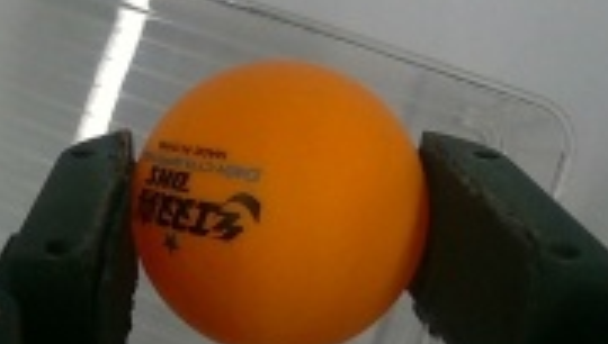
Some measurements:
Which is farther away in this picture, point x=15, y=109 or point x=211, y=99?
Measured from the camera, the farther of point x=15, y=109 and point x=211, y=99 is point x=15, y=109.

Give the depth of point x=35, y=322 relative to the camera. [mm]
Point x=35, y=322 lies at roughly 68 mm from the camera.

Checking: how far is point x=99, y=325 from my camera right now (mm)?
Point x=99, y=325 is at a depth of 70 mm.

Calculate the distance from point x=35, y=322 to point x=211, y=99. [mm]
In the real scene, point x=35, y=322 and point x=211, y=99 are separated by 31 mm, point to point.

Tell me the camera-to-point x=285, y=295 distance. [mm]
Looking through the camera, point x=285, y=295 is about 76 mm away.

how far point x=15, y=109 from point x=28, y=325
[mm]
The direct distance between point x=15, y=109 and point x=28, y=325 works out to 204 mm.

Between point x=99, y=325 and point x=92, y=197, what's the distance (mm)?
The distance separating point x=99, y=325 and point x=92, y=197 is roughly 15 mm.

